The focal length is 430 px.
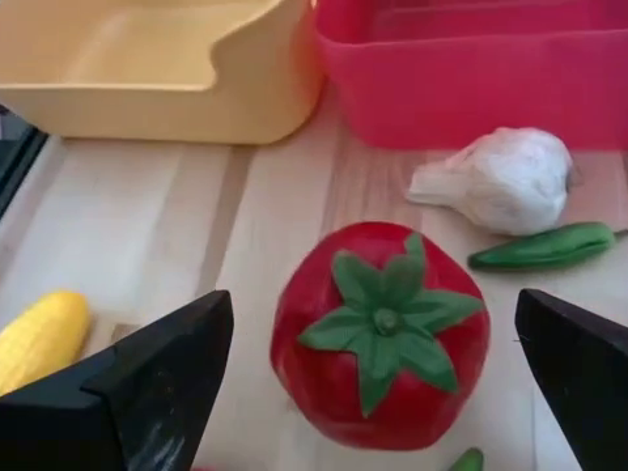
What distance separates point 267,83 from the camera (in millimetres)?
187

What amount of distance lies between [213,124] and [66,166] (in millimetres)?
107

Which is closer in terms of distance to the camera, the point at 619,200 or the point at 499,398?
the point at 499,398

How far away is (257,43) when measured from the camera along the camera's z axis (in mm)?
166

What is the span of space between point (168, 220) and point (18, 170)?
11.5 cm

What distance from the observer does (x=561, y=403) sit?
86 millimetres

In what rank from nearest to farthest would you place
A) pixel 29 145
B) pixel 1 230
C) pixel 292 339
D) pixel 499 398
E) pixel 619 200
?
pixel 292 339 < pixel 499 398 < pixel 619 200 < pixel 1 230 < pixel 29 145

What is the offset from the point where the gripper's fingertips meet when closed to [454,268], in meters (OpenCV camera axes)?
(0.024, -0.010, 0.013)

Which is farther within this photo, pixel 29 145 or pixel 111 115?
pixel 29 145

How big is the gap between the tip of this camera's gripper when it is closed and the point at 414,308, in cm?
1.1

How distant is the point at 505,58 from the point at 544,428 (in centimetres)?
13.2

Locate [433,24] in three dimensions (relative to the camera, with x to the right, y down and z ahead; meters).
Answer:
(0.072, -0.126, 0.251)

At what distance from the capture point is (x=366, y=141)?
0.696 feet

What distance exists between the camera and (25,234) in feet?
0.785

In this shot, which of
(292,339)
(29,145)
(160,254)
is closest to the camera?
(292,339)

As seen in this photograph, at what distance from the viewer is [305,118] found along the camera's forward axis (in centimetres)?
22.3

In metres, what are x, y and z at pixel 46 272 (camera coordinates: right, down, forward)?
(-0.136, 0.019, 0.223)

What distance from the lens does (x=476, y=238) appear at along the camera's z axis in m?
0.182

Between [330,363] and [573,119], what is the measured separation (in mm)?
148

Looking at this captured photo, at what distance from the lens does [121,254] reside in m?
0.219

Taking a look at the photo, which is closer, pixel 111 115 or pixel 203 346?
pixel 203 346

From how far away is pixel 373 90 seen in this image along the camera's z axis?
0.177 meters

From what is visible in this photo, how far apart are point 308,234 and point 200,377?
118 millimetres

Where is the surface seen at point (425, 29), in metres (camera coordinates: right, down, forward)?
(0.067, -0.122, 0.250)

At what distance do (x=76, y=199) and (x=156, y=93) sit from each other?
0.293 feet

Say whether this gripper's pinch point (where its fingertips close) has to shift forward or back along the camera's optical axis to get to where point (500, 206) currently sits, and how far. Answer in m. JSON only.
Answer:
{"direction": "forward", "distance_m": 0.050}

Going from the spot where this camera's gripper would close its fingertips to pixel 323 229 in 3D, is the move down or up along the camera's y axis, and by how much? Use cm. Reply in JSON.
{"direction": "up", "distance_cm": 2.2}
